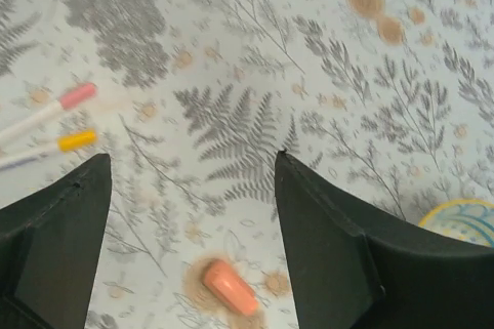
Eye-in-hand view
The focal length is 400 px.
If someone at the camera is told to take the rightmost of the two, which do they pick, the orange cap located at 222,280 or the pale white plastic marker pen located at 72,141?
=> the orange cap
Does dragging the white-pink pen located at 86,90 rightward take it away from the middle of the image?
=> no
After mirroring the image horizontally, which of the two has the smaller x coordinate, the orange cap located at 222,280 or the pale white plastic marker pen located at 72,141?
=> the orange cap
Trimming the image from the bottom edge upward, which of the pale white plastic marker pen located at 72,141 or the white-pink pen located at 86,90 stays visible longer?
=> the white-pink pen
Suppose a fan blew on the white-pink pen located at 86,90 from the side that faces away from the centre of the picture. Which way would it get pushed, right or left?
=> right
